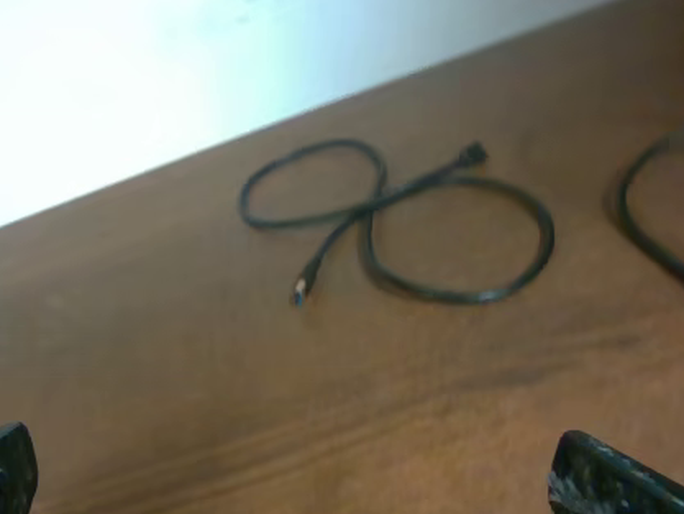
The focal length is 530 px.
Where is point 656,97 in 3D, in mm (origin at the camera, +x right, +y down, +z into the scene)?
(247, -125, 442)

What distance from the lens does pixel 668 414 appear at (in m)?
0.234

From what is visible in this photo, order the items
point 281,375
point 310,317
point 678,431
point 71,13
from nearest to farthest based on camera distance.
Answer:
1. point 678,431
2. point 281,375
3. point 310,317
4. point 71,13

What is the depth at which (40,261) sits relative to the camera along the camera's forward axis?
1.573ft

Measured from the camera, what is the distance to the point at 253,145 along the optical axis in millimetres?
565

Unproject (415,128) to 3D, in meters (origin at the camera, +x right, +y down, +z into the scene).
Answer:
(0.067, -0.118, 0.502)

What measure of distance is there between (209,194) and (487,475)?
36.3 centimetres

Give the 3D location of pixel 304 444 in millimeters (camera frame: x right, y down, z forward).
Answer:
(-19, 93, 263)

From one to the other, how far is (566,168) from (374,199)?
138 millimetres

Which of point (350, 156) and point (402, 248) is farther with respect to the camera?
point (350, 156)

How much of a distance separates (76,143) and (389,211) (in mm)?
356

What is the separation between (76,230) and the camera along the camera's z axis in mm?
514

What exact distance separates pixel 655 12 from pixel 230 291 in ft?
1.729

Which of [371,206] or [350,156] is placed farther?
[350,156]

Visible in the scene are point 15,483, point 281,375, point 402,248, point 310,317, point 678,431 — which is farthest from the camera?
point 402,248

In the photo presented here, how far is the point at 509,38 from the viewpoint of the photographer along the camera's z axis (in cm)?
62.0

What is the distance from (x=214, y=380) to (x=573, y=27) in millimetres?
538

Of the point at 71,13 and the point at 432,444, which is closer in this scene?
the point at 432,444

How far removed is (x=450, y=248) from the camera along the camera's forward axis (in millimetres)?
355

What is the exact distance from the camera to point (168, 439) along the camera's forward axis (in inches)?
11.14

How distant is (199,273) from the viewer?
1.319 feet

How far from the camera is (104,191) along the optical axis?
0.569 meters

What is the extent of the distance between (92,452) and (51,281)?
216 millimetres
